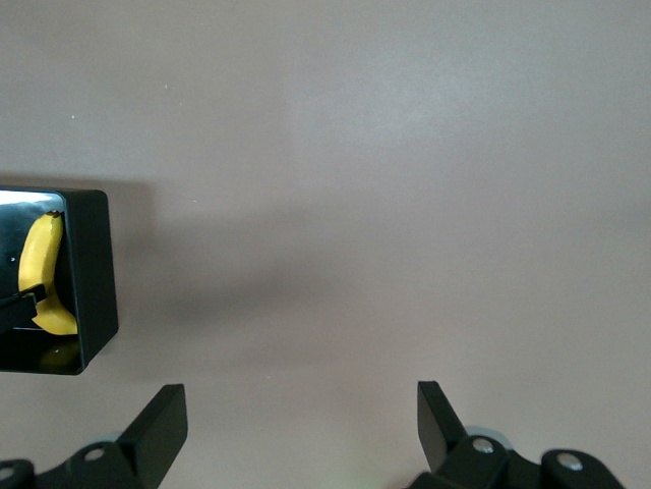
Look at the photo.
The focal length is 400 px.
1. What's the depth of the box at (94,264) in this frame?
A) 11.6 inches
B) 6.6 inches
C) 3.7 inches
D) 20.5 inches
D
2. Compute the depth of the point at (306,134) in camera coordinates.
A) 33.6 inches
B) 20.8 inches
B
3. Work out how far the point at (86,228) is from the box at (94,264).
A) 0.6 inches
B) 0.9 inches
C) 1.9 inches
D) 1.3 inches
C
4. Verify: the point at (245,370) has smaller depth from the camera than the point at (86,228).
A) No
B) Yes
A
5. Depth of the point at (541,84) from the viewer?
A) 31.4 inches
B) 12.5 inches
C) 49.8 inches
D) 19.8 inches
D
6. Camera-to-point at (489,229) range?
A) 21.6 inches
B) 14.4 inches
A
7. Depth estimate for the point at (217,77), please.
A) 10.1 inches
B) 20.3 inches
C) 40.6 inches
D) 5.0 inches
B
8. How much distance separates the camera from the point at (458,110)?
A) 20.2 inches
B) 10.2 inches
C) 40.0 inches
A
